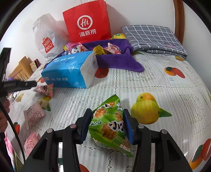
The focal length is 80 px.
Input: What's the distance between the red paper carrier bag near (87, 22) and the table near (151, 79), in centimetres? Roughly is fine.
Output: 39
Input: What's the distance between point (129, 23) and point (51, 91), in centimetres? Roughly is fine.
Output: 52
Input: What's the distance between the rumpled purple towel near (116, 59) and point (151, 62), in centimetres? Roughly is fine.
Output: 12
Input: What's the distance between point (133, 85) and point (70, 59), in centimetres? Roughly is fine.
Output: 16
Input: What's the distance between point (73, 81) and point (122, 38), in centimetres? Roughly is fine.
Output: 33
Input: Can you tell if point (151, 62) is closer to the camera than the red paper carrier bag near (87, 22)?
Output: Yes
